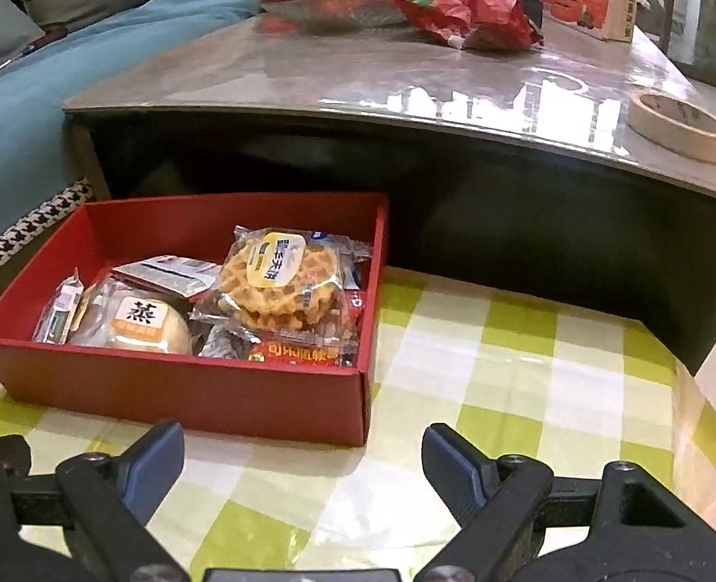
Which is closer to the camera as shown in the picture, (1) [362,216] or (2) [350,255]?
(2) [350,255]

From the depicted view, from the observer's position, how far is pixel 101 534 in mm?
59

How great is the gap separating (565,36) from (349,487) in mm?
634

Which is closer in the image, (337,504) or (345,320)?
(337,504)

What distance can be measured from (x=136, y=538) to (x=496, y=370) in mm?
291

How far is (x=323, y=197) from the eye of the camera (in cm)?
38.2

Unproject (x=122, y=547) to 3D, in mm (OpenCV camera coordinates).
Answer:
(-32, 36, 57)

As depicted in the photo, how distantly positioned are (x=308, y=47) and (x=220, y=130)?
0.183m

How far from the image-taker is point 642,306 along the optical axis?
1.119 feet

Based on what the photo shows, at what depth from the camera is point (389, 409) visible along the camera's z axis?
30.6 centimetres

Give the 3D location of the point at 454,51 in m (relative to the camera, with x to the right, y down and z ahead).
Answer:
(0.105, -0.248, 0.471)

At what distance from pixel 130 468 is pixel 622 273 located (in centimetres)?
34.8

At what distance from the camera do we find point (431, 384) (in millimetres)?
318

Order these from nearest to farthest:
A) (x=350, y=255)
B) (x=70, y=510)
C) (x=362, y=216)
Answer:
1. (x=70, y=510)
2. (x=350, y=255)
3. (x=362, y=216)

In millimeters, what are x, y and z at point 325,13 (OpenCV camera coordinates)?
(-30, -328, 525)

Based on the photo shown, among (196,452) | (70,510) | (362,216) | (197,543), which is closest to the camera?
(70,510)

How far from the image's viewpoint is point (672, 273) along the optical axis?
1.028 ft

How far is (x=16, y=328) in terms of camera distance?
1.037 ft

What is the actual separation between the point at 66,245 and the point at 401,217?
11.25 inches

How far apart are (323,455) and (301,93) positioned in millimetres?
261

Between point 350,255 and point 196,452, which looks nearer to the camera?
point 196,452

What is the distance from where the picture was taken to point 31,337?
1.090 ft

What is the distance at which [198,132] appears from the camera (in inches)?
15.40
